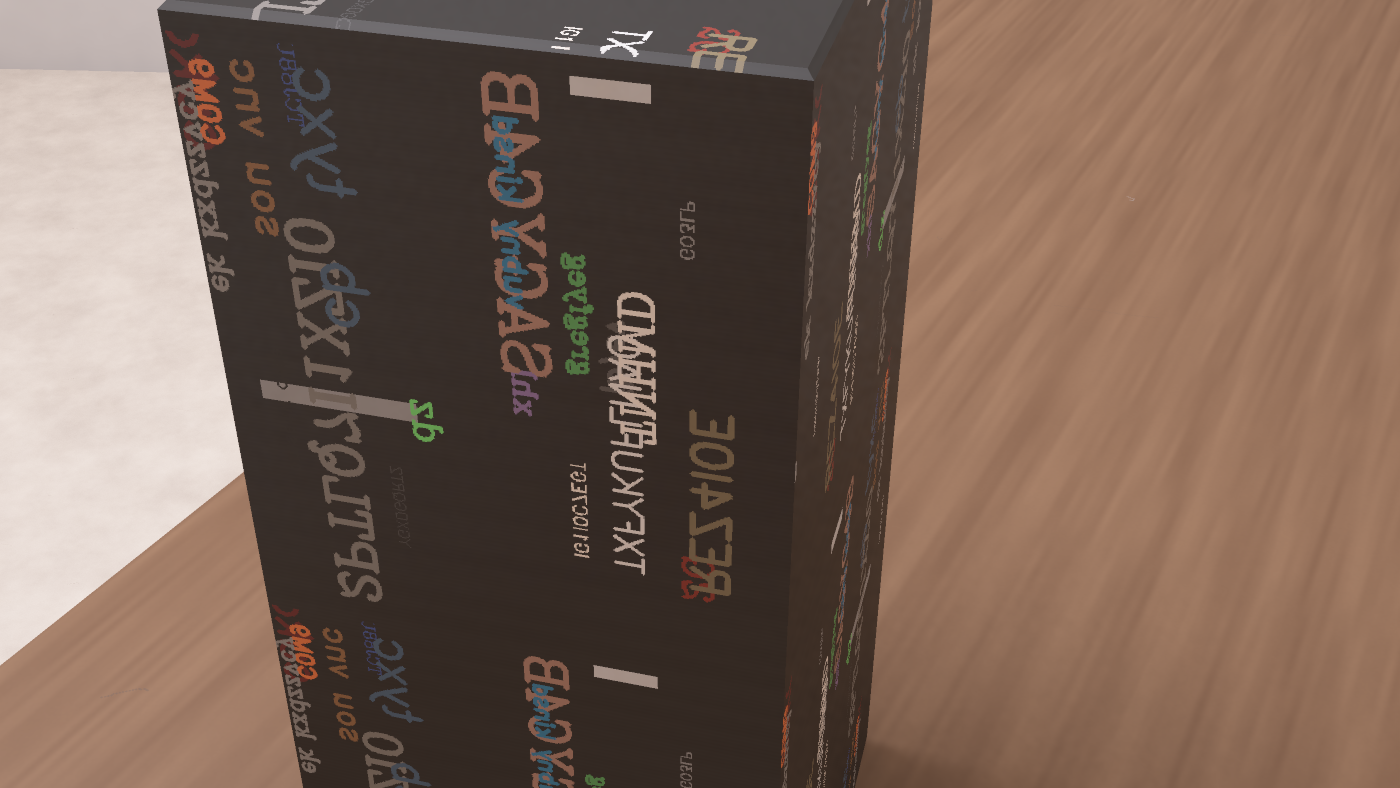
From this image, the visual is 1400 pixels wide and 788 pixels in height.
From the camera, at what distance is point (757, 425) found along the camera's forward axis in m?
0.169

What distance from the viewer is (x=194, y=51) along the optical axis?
0.162 meters

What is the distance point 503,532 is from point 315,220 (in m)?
0.042

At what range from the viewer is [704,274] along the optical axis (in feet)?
0.528

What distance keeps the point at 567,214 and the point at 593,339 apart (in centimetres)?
1.4

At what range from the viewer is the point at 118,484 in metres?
1.531

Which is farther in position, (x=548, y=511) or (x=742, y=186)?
(x=548, y=511)

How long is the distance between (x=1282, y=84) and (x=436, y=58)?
0.496 metres

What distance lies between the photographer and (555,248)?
0.164m

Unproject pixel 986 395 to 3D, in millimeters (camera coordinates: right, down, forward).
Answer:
(74, 0, 422)

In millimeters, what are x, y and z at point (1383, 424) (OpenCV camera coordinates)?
(172, 8, 412)

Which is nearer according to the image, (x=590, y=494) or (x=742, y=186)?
(x=742, y=186)

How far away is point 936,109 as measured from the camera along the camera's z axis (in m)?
0.567

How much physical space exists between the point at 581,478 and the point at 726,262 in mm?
33

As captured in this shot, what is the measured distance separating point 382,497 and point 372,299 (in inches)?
1.06

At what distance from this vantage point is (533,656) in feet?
0.645

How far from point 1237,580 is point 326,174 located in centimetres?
25.9

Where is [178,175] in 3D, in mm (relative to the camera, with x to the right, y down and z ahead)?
(-652, -273, 2055)

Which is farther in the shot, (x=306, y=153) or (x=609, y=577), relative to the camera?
(x=609, y=577)

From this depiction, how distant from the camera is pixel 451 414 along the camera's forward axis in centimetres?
17.9

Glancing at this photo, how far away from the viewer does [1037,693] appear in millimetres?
333
